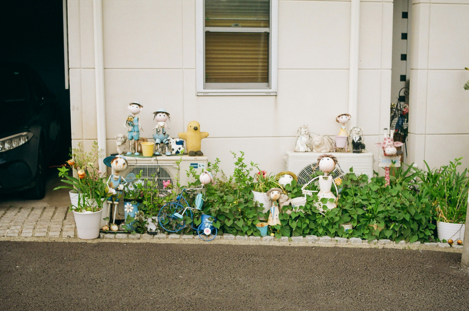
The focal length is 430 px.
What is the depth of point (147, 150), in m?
5.090
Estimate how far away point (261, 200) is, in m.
4.895
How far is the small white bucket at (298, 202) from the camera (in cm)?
477.0
